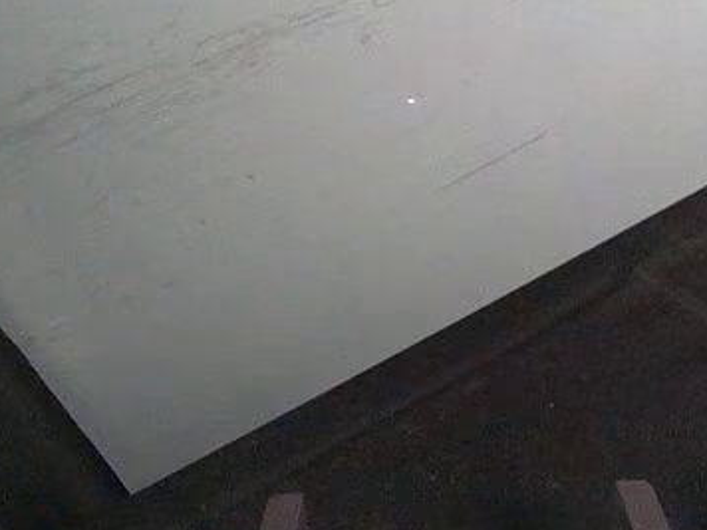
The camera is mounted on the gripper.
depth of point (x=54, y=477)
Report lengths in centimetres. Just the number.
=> 68.4
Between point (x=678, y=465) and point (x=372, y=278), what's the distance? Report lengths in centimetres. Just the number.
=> 48.0
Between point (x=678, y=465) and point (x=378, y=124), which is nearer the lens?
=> point (x=678, y=465)
